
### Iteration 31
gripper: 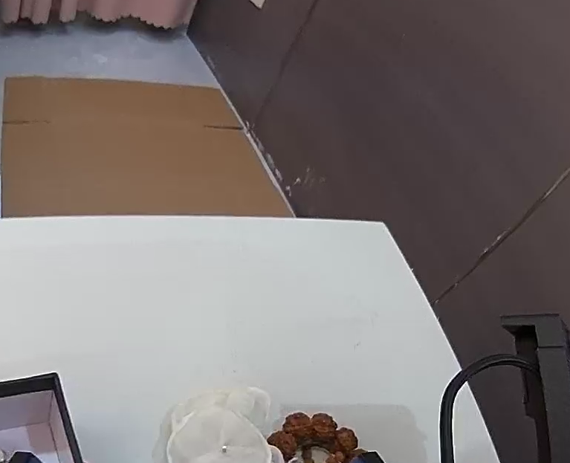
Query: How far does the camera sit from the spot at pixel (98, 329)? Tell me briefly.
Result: Around 255mm.
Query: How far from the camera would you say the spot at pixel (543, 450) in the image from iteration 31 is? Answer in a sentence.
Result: Its depth is about 156mm.

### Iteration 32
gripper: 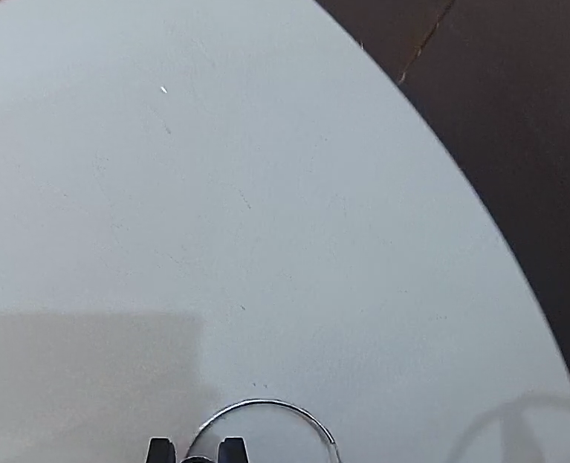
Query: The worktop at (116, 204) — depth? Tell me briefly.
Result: Maybe 149mm.
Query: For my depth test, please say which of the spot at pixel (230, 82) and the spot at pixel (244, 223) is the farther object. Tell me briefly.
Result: Looks like the spot at pixel (230, 82).
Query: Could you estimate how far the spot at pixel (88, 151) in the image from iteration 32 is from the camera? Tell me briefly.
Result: Around 155mm.
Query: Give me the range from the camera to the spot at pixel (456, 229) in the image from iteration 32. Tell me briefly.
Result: About 178mm from the camera.
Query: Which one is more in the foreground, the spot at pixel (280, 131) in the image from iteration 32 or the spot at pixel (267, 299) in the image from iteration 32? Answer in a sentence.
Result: The closer one is the spot at pixel (267, 299) in the image from iteration 32.
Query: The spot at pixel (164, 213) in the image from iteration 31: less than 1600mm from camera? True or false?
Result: true
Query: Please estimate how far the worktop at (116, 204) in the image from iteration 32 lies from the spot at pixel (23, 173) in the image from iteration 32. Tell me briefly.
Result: Close to 38mm.
